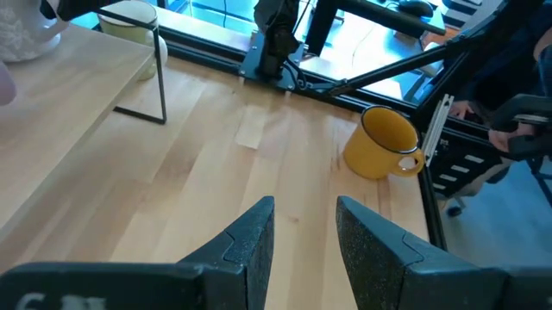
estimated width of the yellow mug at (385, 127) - 14.2 cm
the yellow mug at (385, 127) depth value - 53.4 cm
